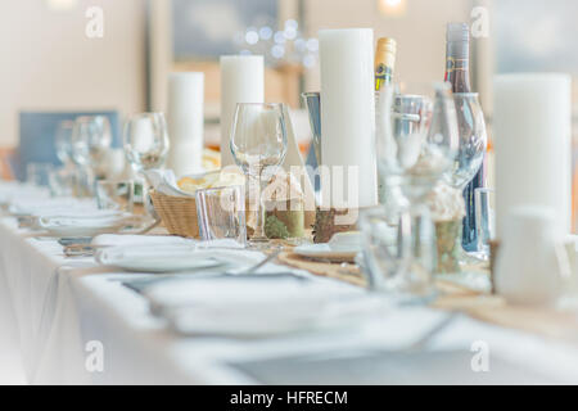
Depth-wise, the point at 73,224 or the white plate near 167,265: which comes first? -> That would be the white plate near 167,265.
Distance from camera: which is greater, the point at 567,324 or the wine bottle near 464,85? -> The more distant is the wine bottle near 464,85.
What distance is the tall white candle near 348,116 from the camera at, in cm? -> The tall white candle near 348,116 sits about 170.0 cm away.
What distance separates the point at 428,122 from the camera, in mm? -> Looks like 1411 mm.
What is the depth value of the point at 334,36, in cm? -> 170.3 cm, roughly.
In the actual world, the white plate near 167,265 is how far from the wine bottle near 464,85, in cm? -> 48.8 cm or so.
